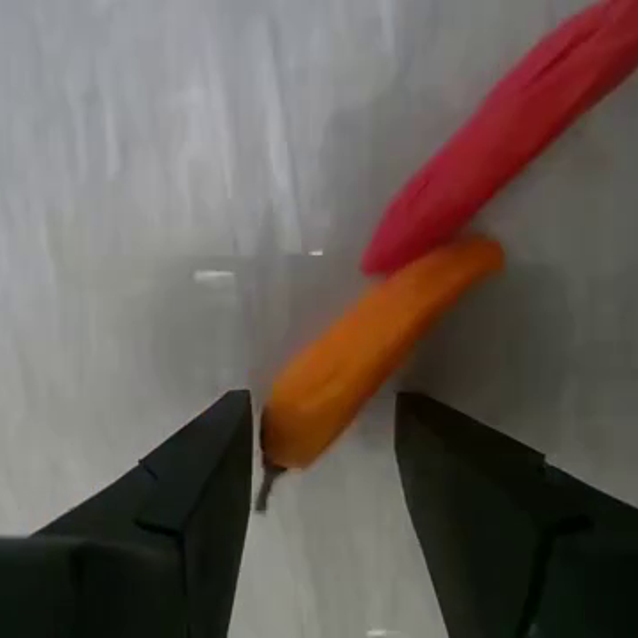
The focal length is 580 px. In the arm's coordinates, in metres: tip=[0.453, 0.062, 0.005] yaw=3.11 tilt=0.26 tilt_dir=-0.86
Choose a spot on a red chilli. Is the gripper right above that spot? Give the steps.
Red chilli: pixel (513, 130)
Going straight down, the gripper lands at: (330, 424)
Gap right in the picture ≈ 0.027 m
Gap up in the picture ≈ 0.051 m
Picture right, in the arm's axes = (cos(yaw), sin(yaw)) = (cos(3.11), sin(3.11)) = (-1.000, 0.032)
Picture up, in the arm's axes = (-sin(yaw), cos(yaw)) = (-0.032, -1.000)
Move = gap right × picture right + gap up × picture up = 0.027 × (-1.000, 0.032) + 0.051 × (-0.032, -1.000) = (-0.029, -0.050) m
New position = tip + move = (0.453, 0.062) + (-0.029, -0.050) = (0.424, 0.012) m
Distance to move = √((-0.029)² + (-0.050)²) = 0.058 m
Lined up (within 0.02 m)? 0.058 ≥ 0.02, so no
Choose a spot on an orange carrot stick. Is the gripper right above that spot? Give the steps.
Orange carrot stick: pixel (365, 348)
Going straight down, the gripper lands at: (330, 424)
Gap right in the picture ≈ 0.007 m
Gap up in the picture ≈ 0.017 m
Picture right, in the arm's axes = (cos(yaw), sin(yaw)) = (cos(3.11), sin(3.11)) = (-1.000, 0.032)
Picture up, in the arm's axes = (-sin(yaw), cos(yaw)) = (-0.032, -1.000)
Move = gap right × picture right + gap up × picture up = 0.007 × (-1.000, 0.032) + 0.017 × (-0.032, -1.000) = (-0.008, -0.017) m
New position = tip + move = (0.453, 0.062) + (-0.008, -0.017) = (0.445, 0.045) m
Distance to move = √((-0.008)² + (-0.017)²) = 0.019 m
Lined up (within 0.02 m)? 0.019 < 0.02, so yes
